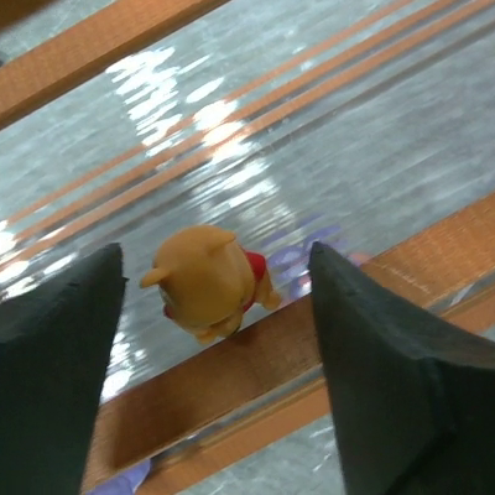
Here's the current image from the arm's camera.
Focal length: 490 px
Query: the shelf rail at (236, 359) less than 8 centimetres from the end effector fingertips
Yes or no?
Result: Yes
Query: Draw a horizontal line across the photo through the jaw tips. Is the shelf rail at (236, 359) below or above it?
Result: Below
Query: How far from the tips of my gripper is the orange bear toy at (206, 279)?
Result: Roughly 2.4 centimetres
